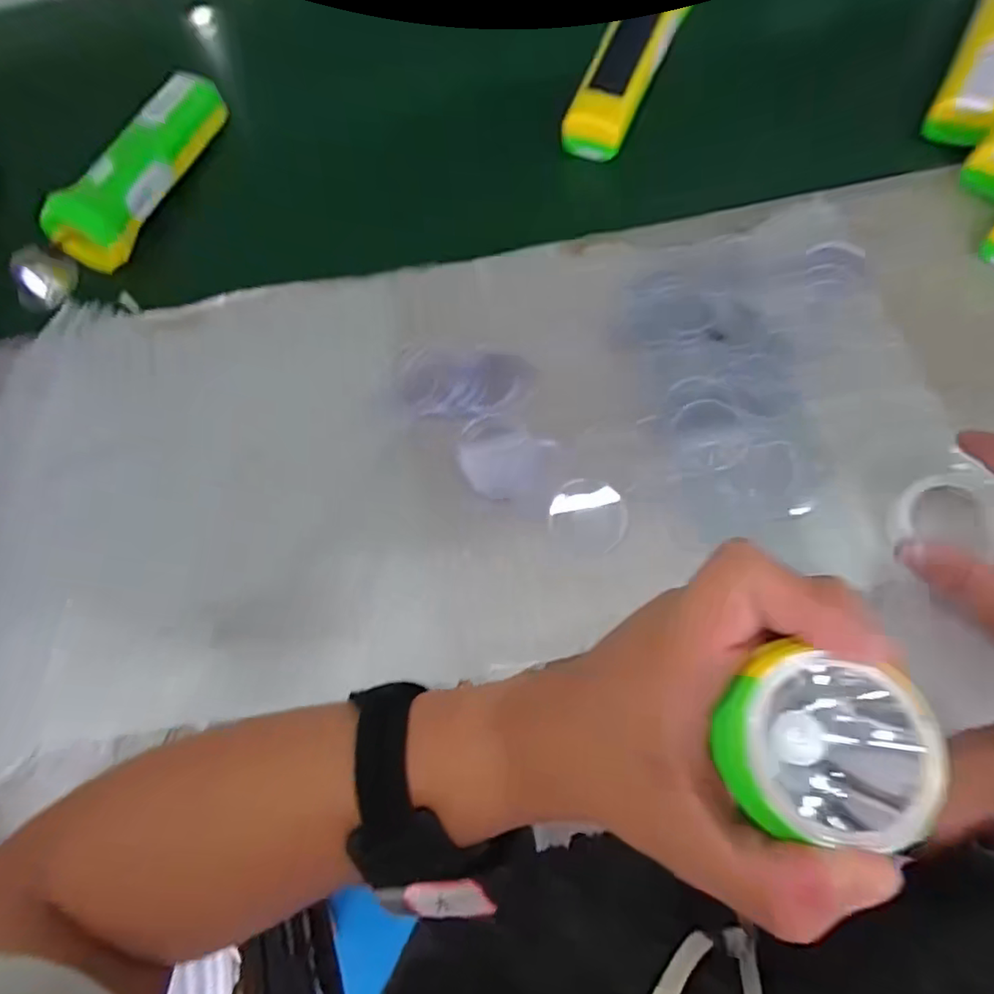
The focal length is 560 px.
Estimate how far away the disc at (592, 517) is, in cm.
32.0
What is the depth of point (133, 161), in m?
0.381
